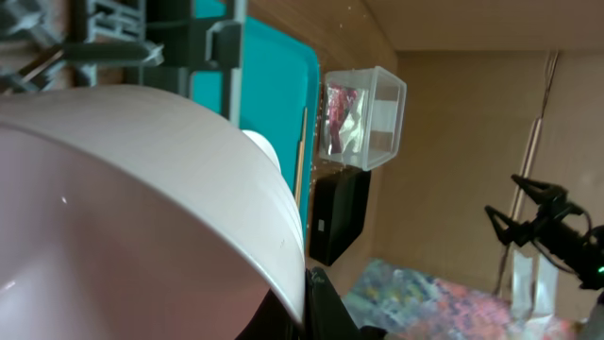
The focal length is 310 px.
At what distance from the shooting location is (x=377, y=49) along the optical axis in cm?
84.5

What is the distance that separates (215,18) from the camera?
0.653ft

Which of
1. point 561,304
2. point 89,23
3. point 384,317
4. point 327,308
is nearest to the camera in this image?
point 327,308

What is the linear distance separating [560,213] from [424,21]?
20.74 inches

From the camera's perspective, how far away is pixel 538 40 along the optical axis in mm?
785

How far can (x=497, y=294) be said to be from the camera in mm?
1072

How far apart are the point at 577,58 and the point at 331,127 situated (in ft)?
2.773

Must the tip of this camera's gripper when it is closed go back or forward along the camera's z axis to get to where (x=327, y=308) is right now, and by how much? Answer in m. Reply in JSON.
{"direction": "back", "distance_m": 0.030}

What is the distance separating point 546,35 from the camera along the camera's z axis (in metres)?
0.751

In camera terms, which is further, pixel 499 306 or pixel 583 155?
pixel 499 306

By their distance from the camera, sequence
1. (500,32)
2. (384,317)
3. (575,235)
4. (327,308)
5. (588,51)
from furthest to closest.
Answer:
(384,317), (588,51), (500,32), (575,235), (327,308)

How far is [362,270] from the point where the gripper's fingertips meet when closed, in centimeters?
111.7

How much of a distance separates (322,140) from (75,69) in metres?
0.431

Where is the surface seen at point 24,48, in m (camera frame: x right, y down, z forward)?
(-0.159, -0.070, 0.174)

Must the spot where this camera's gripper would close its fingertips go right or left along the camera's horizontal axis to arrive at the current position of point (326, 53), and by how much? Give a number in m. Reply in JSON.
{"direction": "right", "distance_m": 0.042}

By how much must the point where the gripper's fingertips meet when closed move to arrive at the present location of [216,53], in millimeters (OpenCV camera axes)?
(-58, -113, 112)

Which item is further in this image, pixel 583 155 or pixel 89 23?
pixel 583 155

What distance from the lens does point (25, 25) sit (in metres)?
0.170

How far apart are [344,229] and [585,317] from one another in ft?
2.934

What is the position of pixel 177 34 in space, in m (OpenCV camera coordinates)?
(-0.089, -0.096, 0.216)

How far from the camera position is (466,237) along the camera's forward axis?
1.078 m

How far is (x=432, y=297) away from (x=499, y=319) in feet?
0.756

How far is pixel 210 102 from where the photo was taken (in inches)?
12.48

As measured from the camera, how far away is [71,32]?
7.62 inches

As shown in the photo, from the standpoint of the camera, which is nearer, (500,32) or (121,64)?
(121,64)

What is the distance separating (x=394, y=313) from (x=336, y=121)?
98.1cm

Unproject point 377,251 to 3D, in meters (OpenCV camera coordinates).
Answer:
(0.294, 0.323, 1.219)
